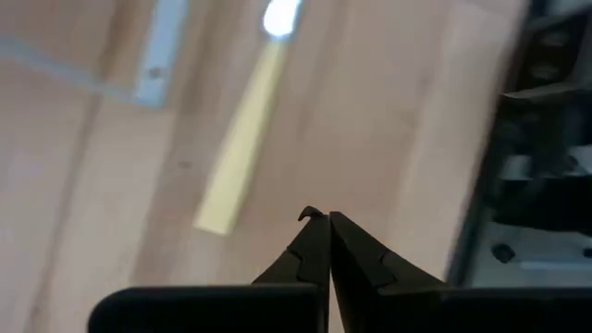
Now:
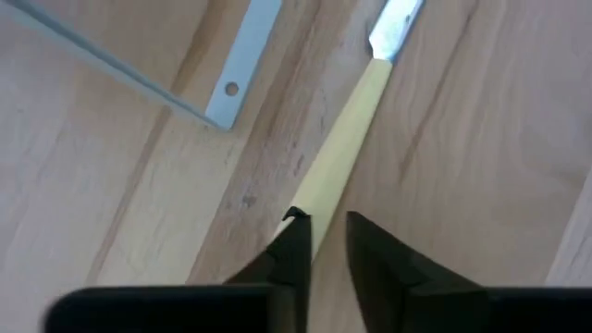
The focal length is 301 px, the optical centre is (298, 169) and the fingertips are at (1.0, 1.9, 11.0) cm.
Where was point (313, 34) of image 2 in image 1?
[217, 23]
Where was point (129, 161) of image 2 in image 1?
[69, 141]
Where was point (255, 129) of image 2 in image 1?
[182, 102]
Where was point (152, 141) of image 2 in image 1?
[88, 123]
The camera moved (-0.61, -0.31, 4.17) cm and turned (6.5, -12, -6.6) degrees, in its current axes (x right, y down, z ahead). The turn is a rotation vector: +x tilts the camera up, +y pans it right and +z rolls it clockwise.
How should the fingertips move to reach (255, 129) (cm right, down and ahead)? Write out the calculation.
In image 1: (182, 102)
Lens distortion: small
Corrected for the turn = (182, 102) rotated by (-6.5, 12, 6.6) degrees = (257, 131)
Parallax in x = 257 - 255 = 2 px, too small to triangulate
Depth ~ 13.5 cm
Right of the camera = (x - centre x) * depth / focal length = (255 - 298) * 13.5 / 301 = -1.9 cm
Down from the camera = (y - centre y) * depth / focal length = (129 - 169) * 13.5 / 301 = -1.8 cm
Offset = (right, down, depth) - fingertips = (-1.9, -1.8, 13.5) - (1.0, 1.9, 11.0) = (-2.9, -3.7, 2.5) cm
Is that point where the fingertips would close? no
